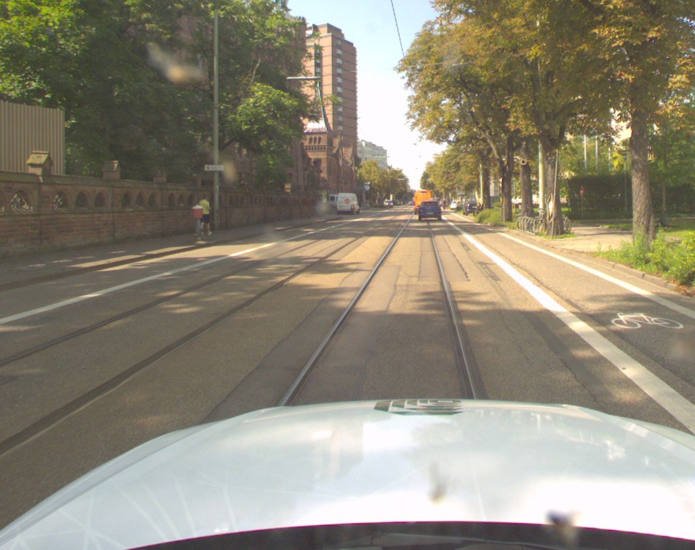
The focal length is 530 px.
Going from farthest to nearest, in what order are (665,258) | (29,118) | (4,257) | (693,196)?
(693,196) → (29,118) → (4,257) → (665,258)

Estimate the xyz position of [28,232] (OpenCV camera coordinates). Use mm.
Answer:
(-8417, -1217, 15391)

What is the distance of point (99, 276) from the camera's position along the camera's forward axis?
1251cm

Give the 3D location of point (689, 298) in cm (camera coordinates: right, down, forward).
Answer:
(544, 39, 796)

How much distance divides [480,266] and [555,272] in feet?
5.50

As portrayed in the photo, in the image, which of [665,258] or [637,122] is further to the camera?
[637,122]

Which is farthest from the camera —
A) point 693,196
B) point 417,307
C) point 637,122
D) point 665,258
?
point 693,196

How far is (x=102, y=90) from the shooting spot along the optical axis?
2071 centimetres

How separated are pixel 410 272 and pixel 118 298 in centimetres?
534

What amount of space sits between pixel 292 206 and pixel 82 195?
2634cm

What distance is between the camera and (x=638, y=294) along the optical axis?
8.09 meters

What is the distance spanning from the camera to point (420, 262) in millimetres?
12767

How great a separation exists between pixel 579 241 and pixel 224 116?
23380 mm

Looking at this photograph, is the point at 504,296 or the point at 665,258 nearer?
the point at 504,296

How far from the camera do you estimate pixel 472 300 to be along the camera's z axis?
7.96 m

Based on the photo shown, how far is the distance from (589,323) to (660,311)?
54.3 inches

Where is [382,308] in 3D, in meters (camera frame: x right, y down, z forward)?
(0.54, 0.44, 7.61)

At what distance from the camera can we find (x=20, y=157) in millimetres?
17828

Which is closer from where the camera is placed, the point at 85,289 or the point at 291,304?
the point at 291,304

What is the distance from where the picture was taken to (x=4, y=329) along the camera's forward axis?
23.8ft

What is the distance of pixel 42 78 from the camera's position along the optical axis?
62.5 ft

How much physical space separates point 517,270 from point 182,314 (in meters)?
6.73

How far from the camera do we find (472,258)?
13.4 m
